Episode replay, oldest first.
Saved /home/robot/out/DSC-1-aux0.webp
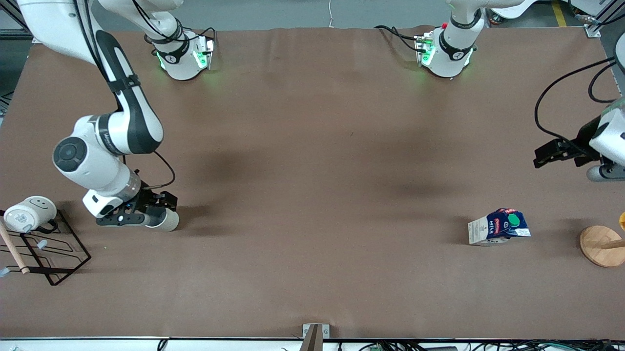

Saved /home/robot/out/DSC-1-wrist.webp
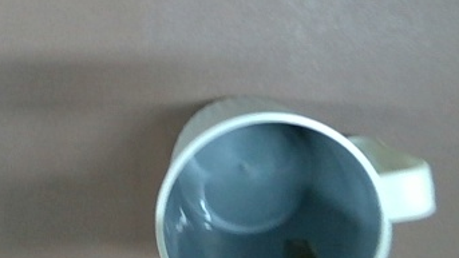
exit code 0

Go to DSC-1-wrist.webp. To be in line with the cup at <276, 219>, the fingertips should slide 7.1 cm right.
